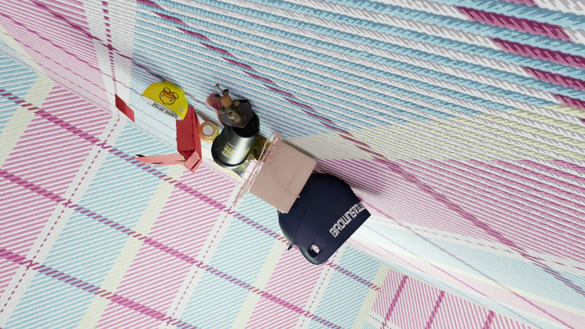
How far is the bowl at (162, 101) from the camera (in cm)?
107.7
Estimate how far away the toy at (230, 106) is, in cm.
86.7
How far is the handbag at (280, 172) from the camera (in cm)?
100.1
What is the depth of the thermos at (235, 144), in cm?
101.1
